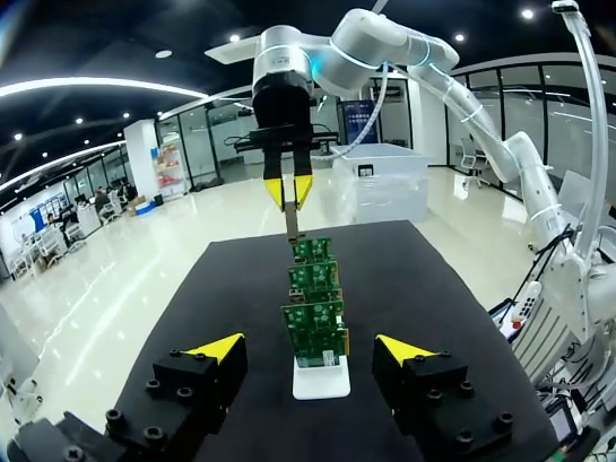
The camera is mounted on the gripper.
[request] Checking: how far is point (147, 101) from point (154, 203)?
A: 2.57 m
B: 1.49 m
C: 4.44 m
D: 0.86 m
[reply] A: 2.57 m
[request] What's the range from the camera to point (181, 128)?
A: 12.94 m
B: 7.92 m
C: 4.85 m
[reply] C: 4.85 m
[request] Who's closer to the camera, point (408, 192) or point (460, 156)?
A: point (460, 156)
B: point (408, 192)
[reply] B: point (408, 192)
